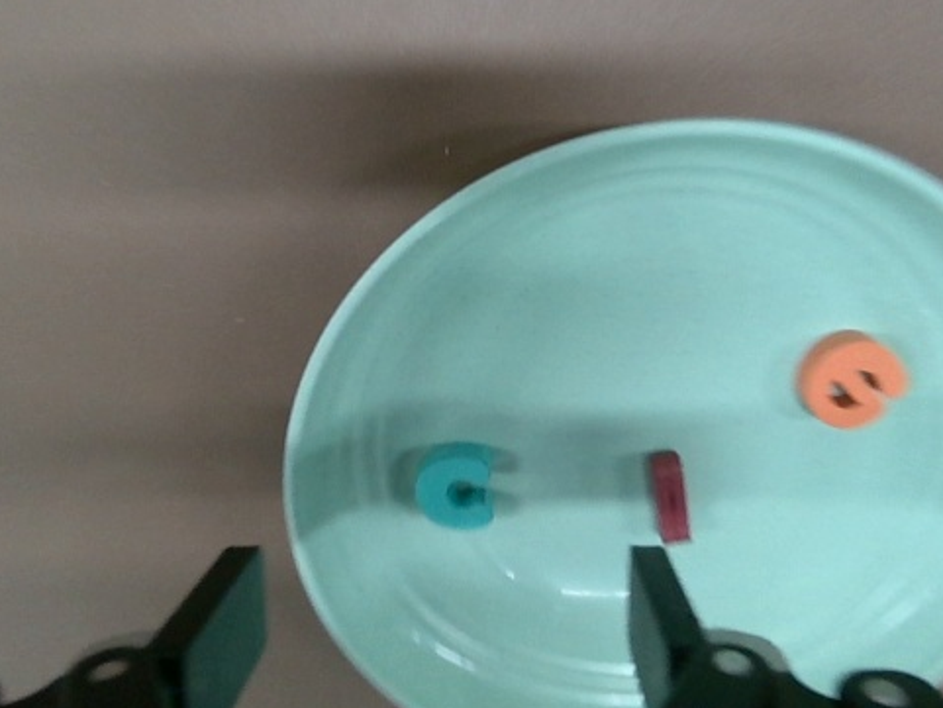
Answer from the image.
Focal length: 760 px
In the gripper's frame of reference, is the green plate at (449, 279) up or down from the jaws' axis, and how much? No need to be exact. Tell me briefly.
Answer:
Move 6 cm up.
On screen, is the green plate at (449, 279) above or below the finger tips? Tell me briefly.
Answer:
The green plate at (449, 279) appears above the finger tips in the shot.
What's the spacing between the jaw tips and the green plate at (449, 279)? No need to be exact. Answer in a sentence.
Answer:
The green plate at (449, 279) sits 7 cm from the gripper's fingertips.
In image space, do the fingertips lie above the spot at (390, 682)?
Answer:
Yes.
